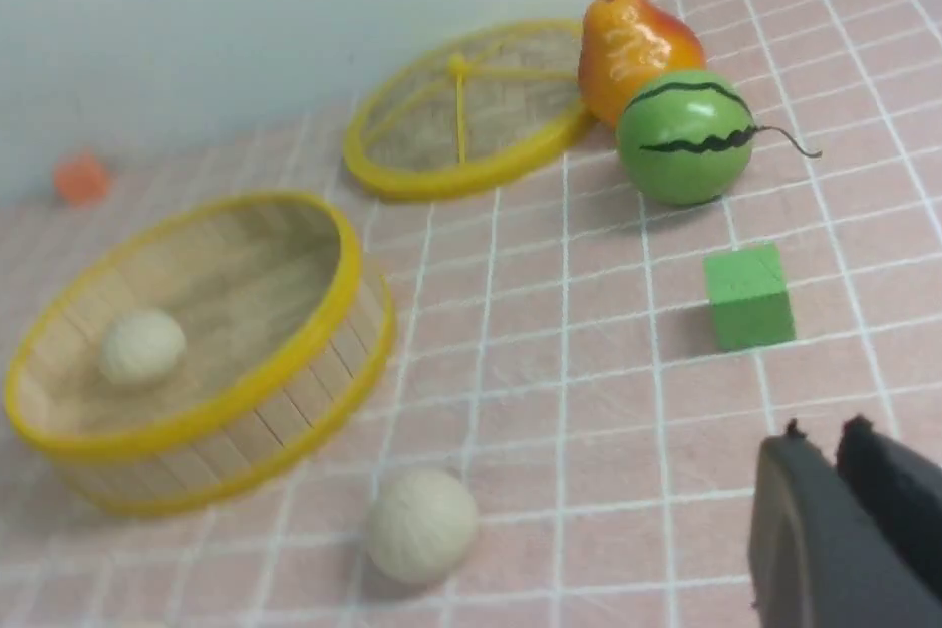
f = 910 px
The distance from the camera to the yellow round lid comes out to 649 mm.
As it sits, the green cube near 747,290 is 32 mm tall.
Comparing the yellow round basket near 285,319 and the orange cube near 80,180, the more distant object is the orange cube.
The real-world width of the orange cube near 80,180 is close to 49 mm.
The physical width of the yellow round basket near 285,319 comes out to 200 mm.
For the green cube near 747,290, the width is 34 mm.
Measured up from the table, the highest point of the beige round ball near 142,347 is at 62 mm.
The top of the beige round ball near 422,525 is 39 mm above the table.
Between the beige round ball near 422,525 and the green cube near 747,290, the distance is 185 mm.
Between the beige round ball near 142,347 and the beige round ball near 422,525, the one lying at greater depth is the beige round ball near 142,347.
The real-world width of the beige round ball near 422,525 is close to 52 mm.
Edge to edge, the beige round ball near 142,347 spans 48 mm.
